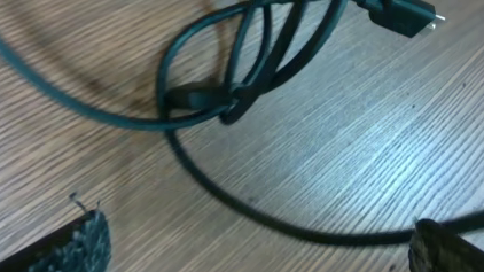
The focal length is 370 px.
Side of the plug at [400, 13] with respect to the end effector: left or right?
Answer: From what I can see, right.
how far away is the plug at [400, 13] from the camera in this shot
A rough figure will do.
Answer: The plug at [400, 13] sits about 140 mm away.
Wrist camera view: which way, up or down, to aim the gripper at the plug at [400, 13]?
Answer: Shift up, then it points at the plug at [400, 13].
